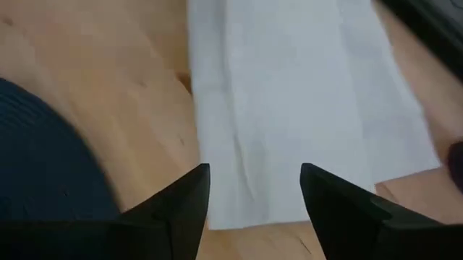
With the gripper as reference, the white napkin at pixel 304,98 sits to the right.
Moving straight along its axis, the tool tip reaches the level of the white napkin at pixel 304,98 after 11.4 cm.
